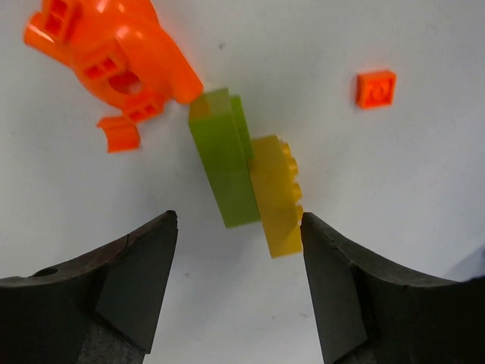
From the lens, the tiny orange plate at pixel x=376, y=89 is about 5.7 in away.
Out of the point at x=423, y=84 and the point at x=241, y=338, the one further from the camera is the point at x=241, y=338.
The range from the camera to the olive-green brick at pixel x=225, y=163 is 5.3 in.
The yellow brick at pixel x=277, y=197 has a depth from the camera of 5.8 in.
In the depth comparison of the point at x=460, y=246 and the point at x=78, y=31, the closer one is the point at x=78, y=31.
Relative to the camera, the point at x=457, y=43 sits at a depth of 5.7 in.
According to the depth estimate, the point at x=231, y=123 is 4.9 in from the camera.
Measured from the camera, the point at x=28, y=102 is 5.6 in away.
